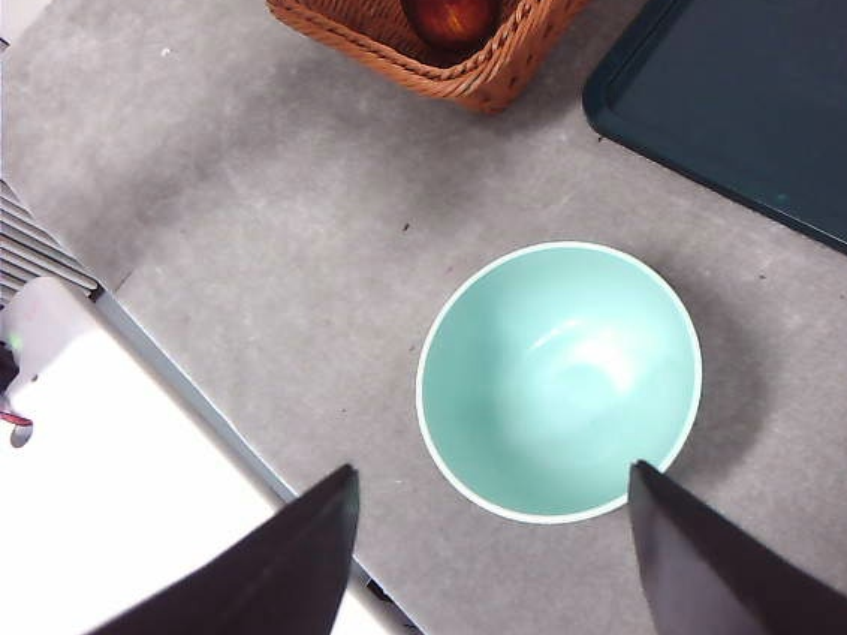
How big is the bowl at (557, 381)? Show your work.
True size ≈ 11.7 cm
Opposite edges: (416, 382), (701, 382)
Size in the image = 701 - 416 = 285 px
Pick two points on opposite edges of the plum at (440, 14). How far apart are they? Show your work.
True size ≈ 5.5 cm
Opposite edges: (406, 14), (500, 14)
Size in the image = 500 - 406 = 94 px
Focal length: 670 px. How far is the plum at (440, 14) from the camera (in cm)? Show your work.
Distance = focal length · true size / size in the image = 670 · 5.5 / 94 = 39.2 cm
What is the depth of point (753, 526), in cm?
28.4
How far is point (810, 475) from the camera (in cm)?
28.3
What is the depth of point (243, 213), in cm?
44.8
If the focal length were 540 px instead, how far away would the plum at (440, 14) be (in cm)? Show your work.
Distance = focal length · true size / size in the image = 540 · 5.5 / 94 = 31.6 cm
